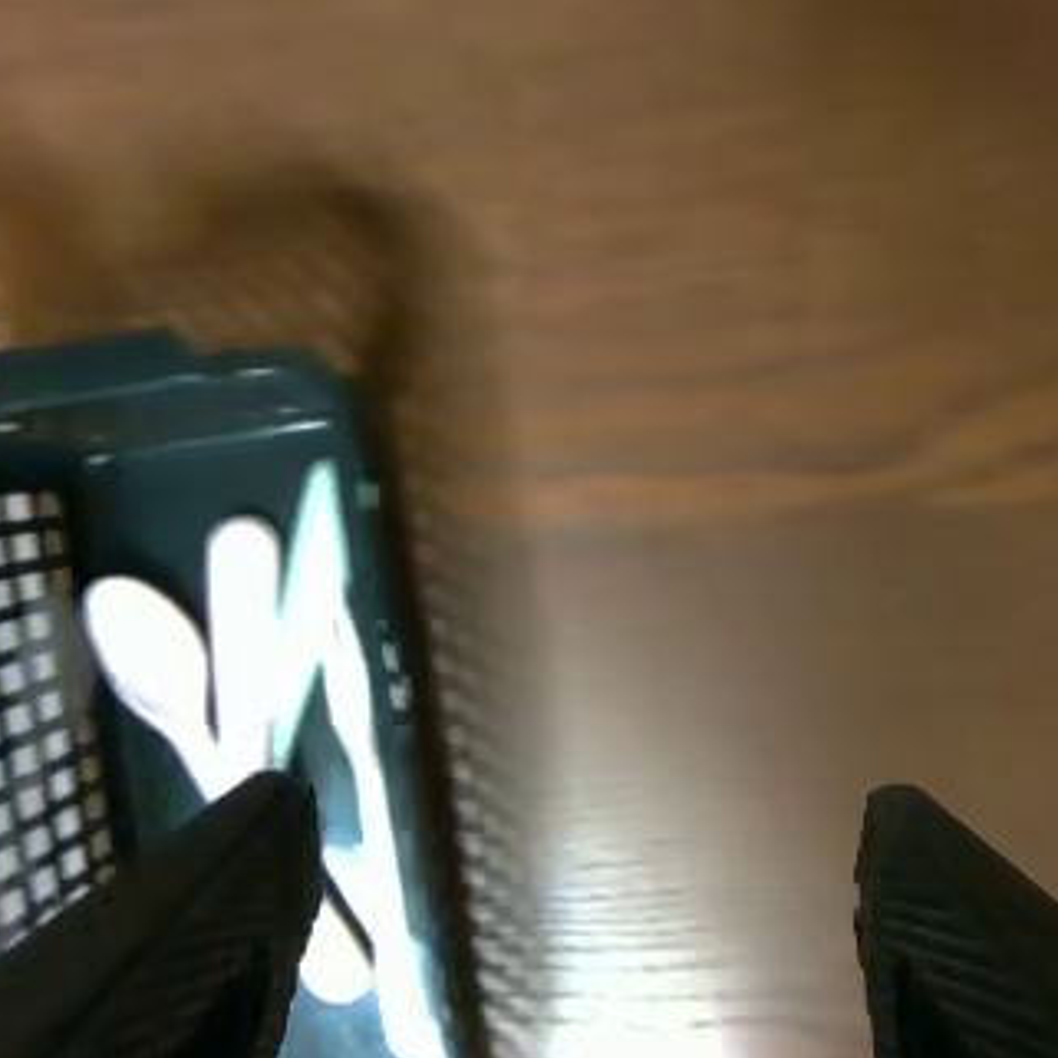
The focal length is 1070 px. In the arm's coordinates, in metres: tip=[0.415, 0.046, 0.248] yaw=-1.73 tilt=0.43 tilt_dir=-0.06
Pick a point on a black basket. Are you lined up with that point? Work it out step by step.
Black basket: pixel (44, 766)
Going straight down, the gripper lands at: (622, 574)
Error right in the picture: about -0.173 m
Error up in the picture: about -0.055 m
Picture right, in the arm's axes = (cos(yaw), sin(yaw)) = (cos(-1.73), sin(-1.73)) = (-0.159, -0.987)
Picture up, in the arm's axes = (-sin(yaw), cos(yaw)) = (0.987, -0.159)
Move = error right * picture right + error up * picture up = -0.173 * (-0.159, -0.987) + (-0.055) * (0.987, -0.159) = (-0.027, 0.179) m
New position = tip + move = (0.415, 0.046) + (-0.027, 0.179) = (0.388, 0.225) m
Distance to move = sqrt((-0.027)^2 + 0.179^2) = 0.181 m
Lined up (within 0.02 m)? 0.181 >= 0.02, so no
